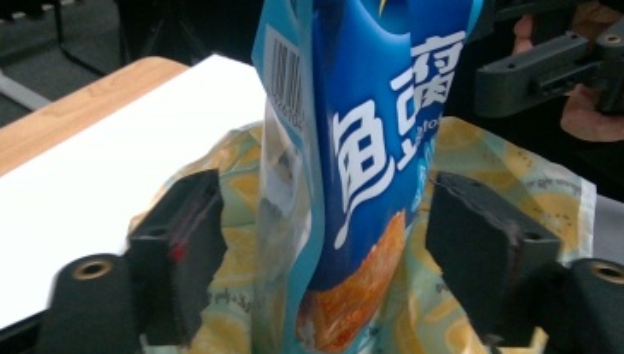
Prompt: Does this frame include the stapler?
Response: No

